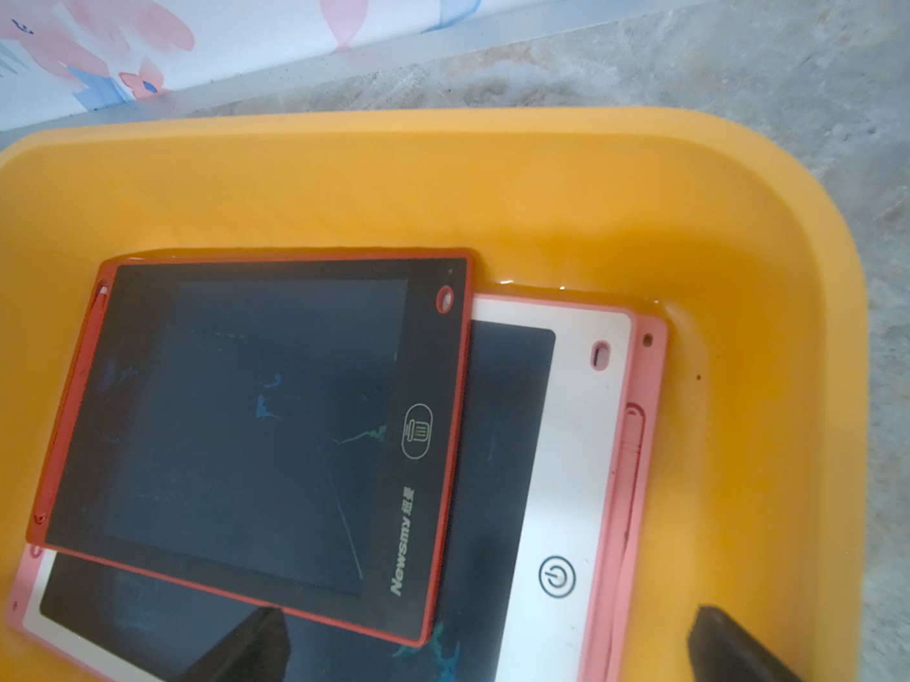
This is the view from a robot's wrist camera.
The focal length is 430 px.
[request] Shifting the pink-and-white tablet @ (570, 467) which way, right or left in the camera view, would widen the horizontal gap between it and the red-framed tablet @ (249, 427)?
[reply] right
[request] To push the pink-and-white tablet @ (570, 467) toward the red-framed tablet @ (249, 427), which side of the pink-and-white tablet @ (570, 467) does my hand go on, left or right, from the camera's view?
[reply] right
